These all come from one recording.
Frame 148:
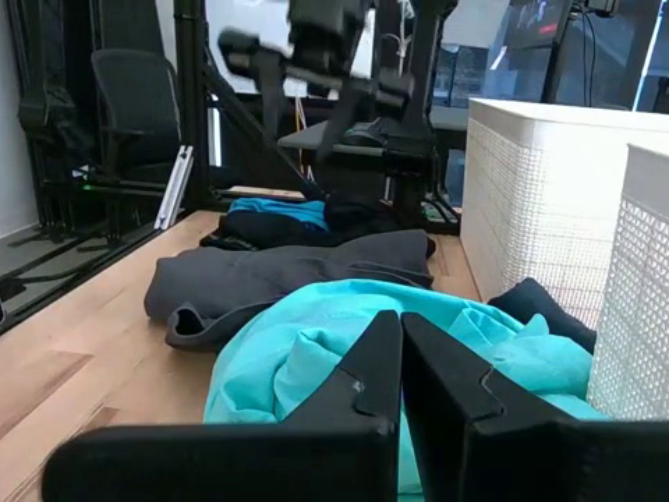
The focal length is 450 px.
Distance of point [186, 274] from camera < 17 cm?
Nope

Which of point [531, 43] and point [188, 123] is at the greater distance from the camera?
The more distant is point [531, 43].

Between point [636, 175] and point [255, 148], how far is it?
Straight line: 68.6 cm.

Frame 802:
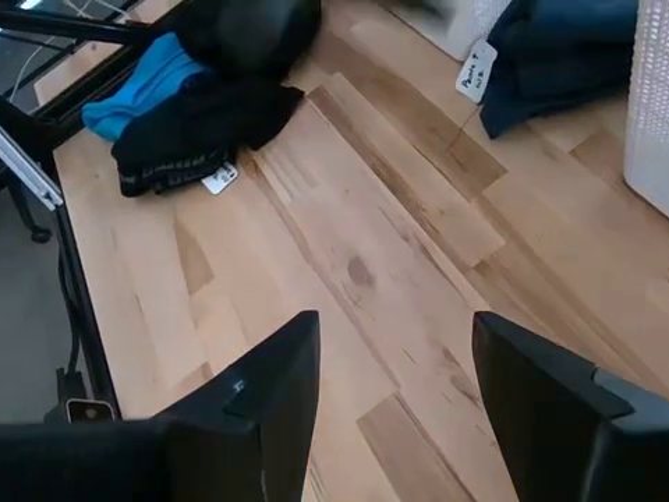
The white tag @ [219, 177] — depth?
That's 50.8 cm.

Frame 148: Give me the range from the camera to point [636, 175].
Roughly 19.1 cm.

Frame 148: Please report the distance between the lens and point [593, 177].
About 35.9 cm from the camera.

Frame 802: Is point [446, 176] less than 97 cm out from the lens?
Yep

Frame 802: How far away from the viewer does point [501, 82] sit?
It's about 39.4 cm away.

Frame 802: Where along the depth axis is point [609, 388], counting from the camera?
The camera is 6.7 cm from point [609, 388].

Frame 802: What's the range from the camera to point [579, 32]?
Looks like 34.6 cm.

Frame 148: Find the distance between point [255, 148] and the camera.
The camera is 80.6 cm from point [255, 148].

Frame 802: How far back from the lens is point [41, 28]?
Estimated at 55.7 cm.

